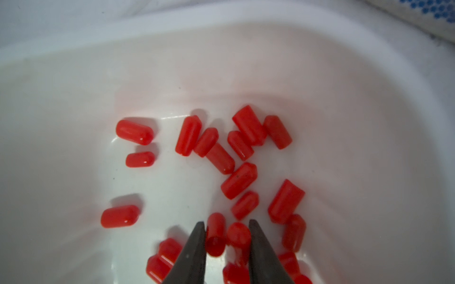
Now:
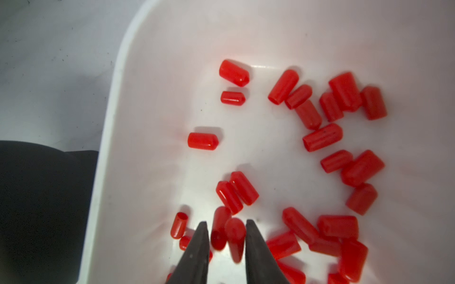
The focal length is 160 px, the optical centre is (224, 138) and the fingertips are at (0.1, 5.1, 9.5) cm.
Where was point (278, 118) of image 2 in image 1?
[195, 167]
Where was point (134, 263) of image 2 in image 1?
out of view
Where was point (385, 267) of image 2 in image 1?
out of view
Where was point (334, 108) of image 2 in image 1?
[242, 146]
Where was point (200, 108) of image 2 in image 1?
[112, 176]
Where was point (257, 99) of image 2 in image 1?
[169, 153]
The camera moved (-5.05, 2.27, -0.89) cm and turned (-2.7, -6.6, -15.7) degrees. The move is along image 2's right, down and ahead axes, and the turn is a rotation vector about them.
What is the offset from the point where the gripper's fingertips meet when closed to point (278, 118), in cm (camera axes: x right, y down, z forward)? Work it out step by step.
Same point in image 1: (195, 167)
Lens distortion: small
Corrected for the turn = (195, 167) rotated by (2.7, 6.6, 15.7) degrees = (208, 153)
Parallax in x = 208 - 278 = -70 px
Pixels from centre = 208 - 224 = -16 px
Depth = (focal length · move right - pixels from centre · move ahead) / parallax = (160 · (-5.05) - (-16) · (-0.89)) / (-70) = (-808 - 14.24) / (-70) = -822.24 / (-70) = 11.7 cm
Right of the camera = (x - centre x) · depth / focal length = (278 - 224) · 11.7 / 160 = 3.9 cm
Down from the camera = (y - centre y) · depth / focal length = (118 - 138) · 11.7 / 160 = -1.5 cm
Offset = (right, down, depth) - fingertips = (3.9, -1.5, 11.7) - (0.1, 5.1, 9.5) = (3.8, -6.6, 2.2) cm
Would the fingertips close on that exact spot? no
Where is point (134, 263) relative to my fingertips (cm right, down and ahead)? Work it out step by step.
Same point in image 1: out of view, so can't triangulate
Depth by eye ≈ 10.6 cm
Right of the camera ≈ -6.0 cm
Down from the camera ≈ 7.7 cm
Offset = (right, down, depth) - fingertips = (-6.0, 7.7, 10.6) - (0.1, 5.1, 9.5) = (-6.1, 2.6, 1.1) cm
Would the fingertips close on that exact spot? no
